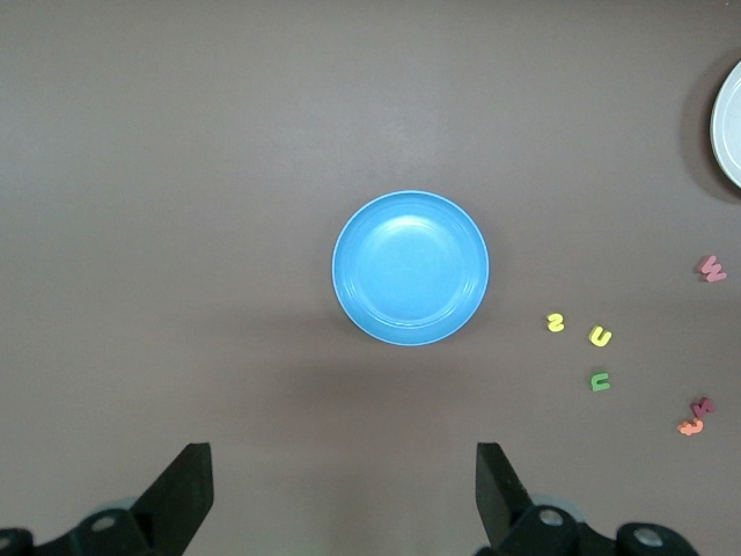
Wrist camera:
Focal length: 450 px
From the fingertips, the distance to the blue plate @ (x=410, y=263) comes to 432 mm.
